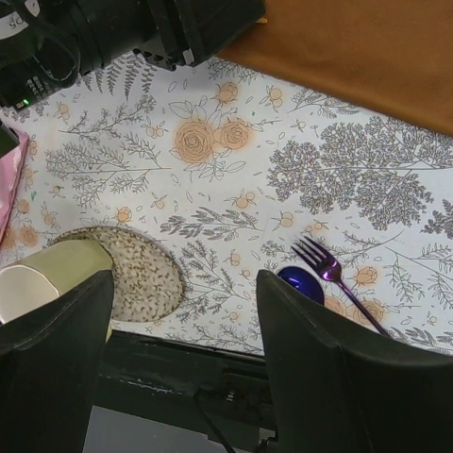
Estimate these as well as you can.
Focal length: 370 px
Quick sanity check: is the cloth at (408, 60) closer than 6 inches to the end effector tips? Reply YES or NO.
NO
